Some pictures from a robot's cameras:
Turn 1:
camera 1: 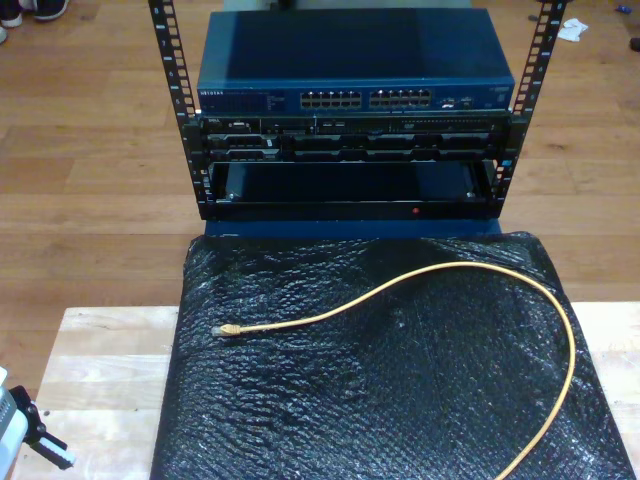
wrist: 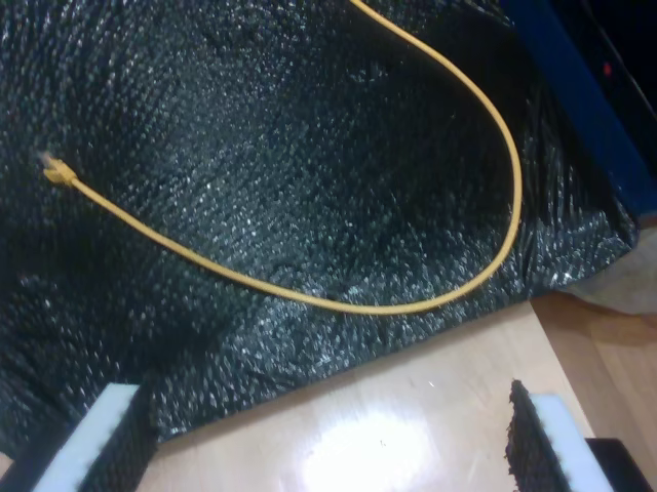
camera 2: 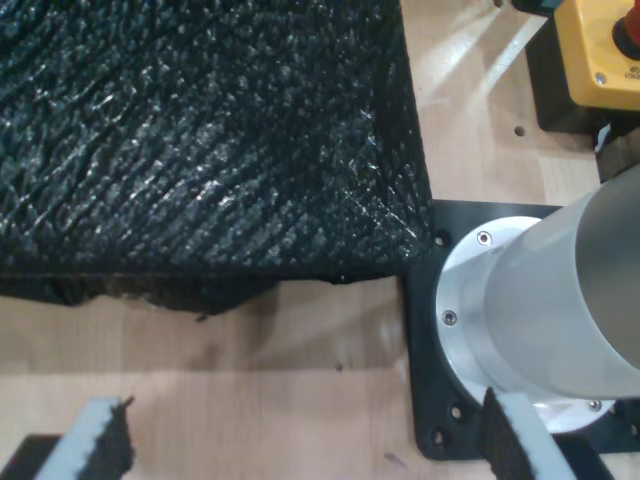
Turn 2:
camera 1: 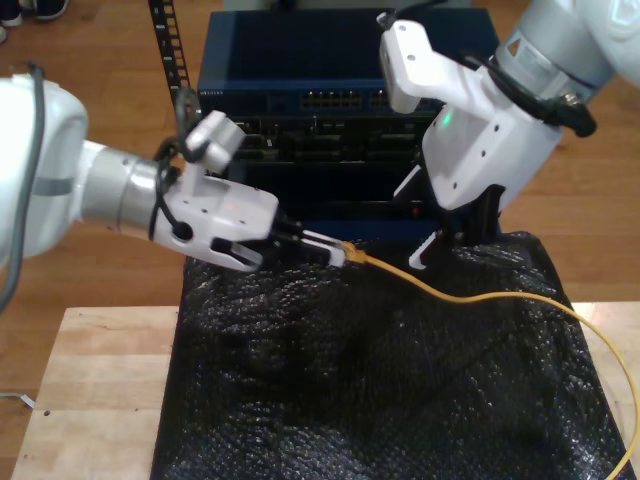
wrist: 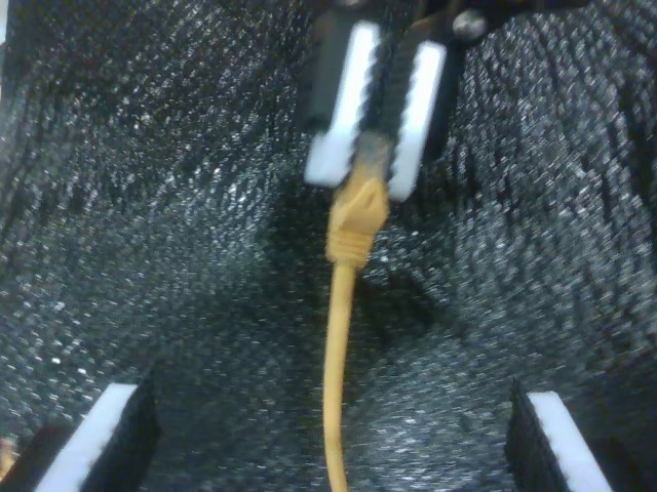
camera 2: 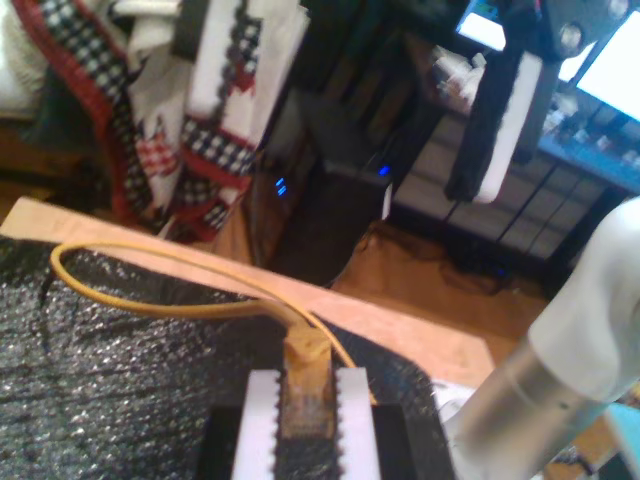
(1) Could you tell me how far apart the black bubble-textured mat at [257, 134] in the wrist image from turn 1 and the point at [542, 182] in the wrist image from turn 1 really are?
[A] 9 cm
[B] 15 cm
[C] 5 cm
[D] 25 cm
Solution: D
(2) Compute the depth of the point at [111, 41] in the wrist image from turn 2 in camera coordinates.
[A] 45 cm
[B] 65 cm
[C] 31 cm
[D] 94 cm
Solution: A
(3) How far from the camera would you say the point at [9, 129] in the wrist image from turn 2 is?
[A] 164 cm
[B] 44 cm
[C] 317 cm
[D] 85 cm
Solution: B
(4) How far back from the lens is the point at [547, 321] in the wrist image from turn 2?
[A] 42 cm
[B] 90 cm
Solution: A
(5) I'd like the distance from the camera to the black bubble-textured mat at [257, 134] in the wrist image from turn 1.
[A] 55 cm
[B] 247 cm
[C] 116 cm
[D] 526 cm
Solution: A
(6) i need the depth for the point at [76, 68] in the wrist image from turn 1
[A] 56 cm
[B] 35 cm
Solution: A
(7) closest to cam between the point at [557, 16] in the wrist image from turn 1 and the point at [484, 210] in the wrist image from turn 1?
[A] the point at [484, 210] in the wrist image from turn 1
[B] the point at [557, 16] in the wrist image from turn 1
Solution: A
